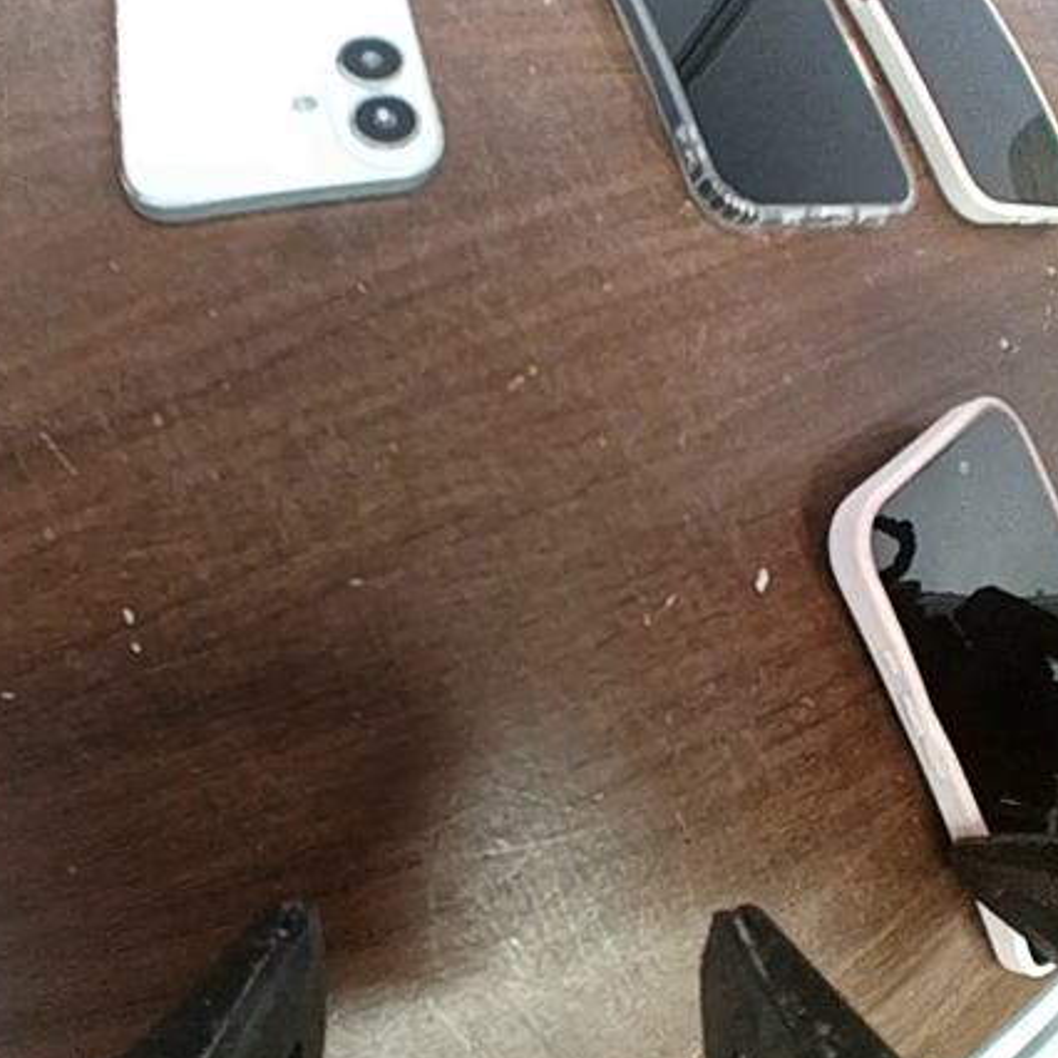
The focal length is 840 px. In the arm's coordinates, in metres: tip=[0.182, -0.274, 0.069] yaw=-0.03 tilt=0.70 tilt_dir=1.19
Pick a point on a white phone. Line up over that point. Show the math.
White phone: at (984, 120)
Going straight down, the gripper lands at: (424, 862)
Offset right in the picture ≈ 0.173 m
Offset up in the picture ≈ 0.209 m
Picture right, in the arm's axes = (cos(yaw), sin(yaw)) = (cos(-0.03), sin(-0.03)) = (1.000, -0.030)
Picture up, in the arm's axes = (-sin(yaw), cos(yaw)) = (0.030, 1.000)
Move = offset right × picture right + offset up × picture up = 0.173 × (1.000, -0.030) + 0.209 × (0.030, 1.000) = (0.179, 0.204) m
Goal = tip + move = (0.182, -0.274) + (0.179, 0.204) = (0.361, -0.070) m
Length of the move = √(0.179² + 0.204²) = 0.271 m
Lined up to begin with (within 0.02 m)? 0.271 ≥ 0.02, so no
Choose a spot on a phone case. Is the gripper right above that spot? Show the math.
Phone case: at (850, 555)
Going straight down, the gripper lands at: (424, 862)
Offset right in the picture ≈ 0.094 m
Offset up in the picture ≈ 0.063 m
Picture right, in the arm's axes = (cos(yaw), sin(yaw)) = (cos(-0.03), sin(-0.03)) = (1.000, -0.030)
Picture up, in the arm's axes = (-sin(yaw), cos(yaw)) = (0.030, 1.000)
Move = offset right × picture right + offset up × picture up = 0.094 × (1.000, -0.030) + 0.063 × (0.030, 1.000) = (0.096, 0.060) m
Goal = tip + move = (0.182, -0.274) + (0.096, 0.060) = (0.278, -0.214) m
Length of the move = √(0.096² + 0.060²) = 0.113 m
Lined up (within 0.02 m)? 0.113 ≥ 0.02, so no
